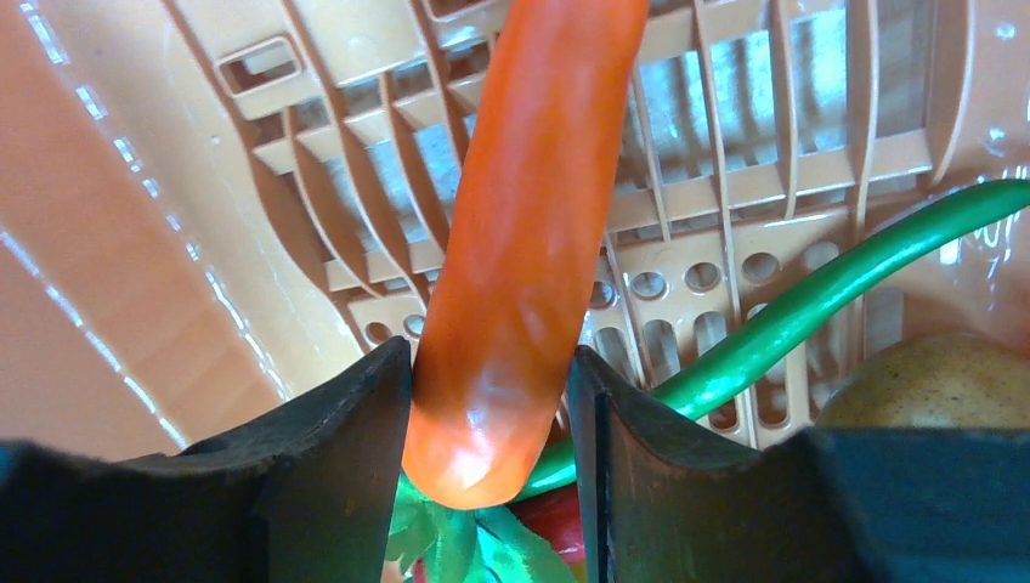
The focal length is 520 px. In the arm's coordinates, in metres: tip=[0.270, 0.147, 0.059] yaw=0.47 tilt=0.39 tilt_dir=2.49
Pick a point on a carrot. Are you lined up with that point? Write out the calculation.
Carrot: pixel (509, 300)
Going straight down, the gripper lands at: (488, 351)
Offset right in the image ≈ 0.009 m
Offset up in the image ≈ 0.027 m
Image right, in the arm's axes = (cos(yaw), sin(yaw)) = (cos(0.47), sin(0.47)) = (0.892, 0.453)
Image up, in the arm's axes = (-sin(yaw), cos(yaw)) = (-0.453, 0.892)
Move = offset right × image right + offset up × image up = 0.009 × (0.892, 0.453) + 0.027 × (-0.453, 0.892) = (-0.004, 0.028) m
Target = tip + move = (0.270, 0.147) + (-0.004, 0.028) = (0.266, 0.175) m
Length of the move = √((-0.004)² + 0.028²) = 0.028 m
Lined up (within 0.02 m)? 0.028 ≥ 0.02, so no
